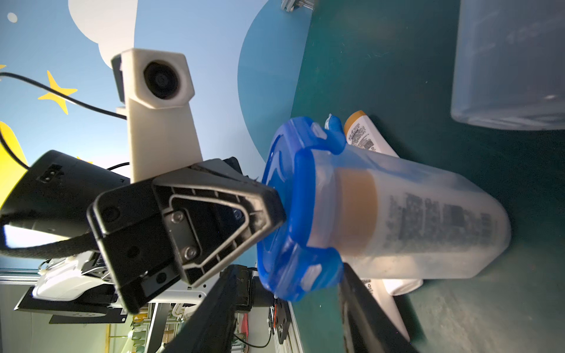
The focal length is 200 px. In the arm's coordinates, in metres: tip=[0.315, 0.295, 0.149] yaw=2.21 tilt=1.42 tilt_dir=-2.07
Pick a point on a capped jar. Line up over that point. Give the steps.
Capped jar: pixel (397, 266)
Going straight down, the gripper lands at: (284, 278)
Offset right in the picture ~ 0.012 m
Offset up in the picture ~ 0.007 m
Picture right, in the arm's axes = (cos(yaw), sin(yaw)) = (cos(2.21), sin(2.21)) = (-0.597, 0.803)
Picture up, in the arm's axes = (-sin(yaw), cos(yaw)) = (-0.803, -0.597)
Move = offset right * picture right + offset up * picture up = 0.012 * (-0.597, 0.803) + 0.007 * (-0.803, -0.597) = (-0.013, 0.005) m
Goal = tip + move = (0.315, 0.295) + (-0.013, 0.005) = (0.302, 0.300) m
Distance to move = sqrt((-0.013)**2 + 0.005**2) = 0.014 m
Lined up before moving (within 0.02 m)? 0.014 < 0.02, so yes
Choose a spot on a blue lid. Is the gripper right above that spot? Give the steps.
Blue lid: pixel (305, 189)
Going straight down, the gripper lands at: (284, 278)
Offset right in the picture ~ 0.038 m
Offset up in the picture ~ 0.024 m
Picture right, in the arm's axes = (cos(yaw), sin(yaw)) = (cos(2.21), sin(2.21)) = (-0.597, 0.803)
Picture up, in the arm's axes = (-sin(yaw), cos(yaw)) = (-0.803, -0.597)
Move = offset right * picture right + offset up * picture up = 0.038 * (-0.597, 0.803) + 0.024 * (-0.803, -0.597) = (-0.042, 0.016) m
Goal = tip + move = (0.315, 0.295) + (-0.042, 0.016) = (0.273, 0.311) m
Distance to move = sqrt((-0.042)**2 + 0.016**2) = 0.045 m
Lined up (within 0.02 m)? 0.045 >= 0.02, so no
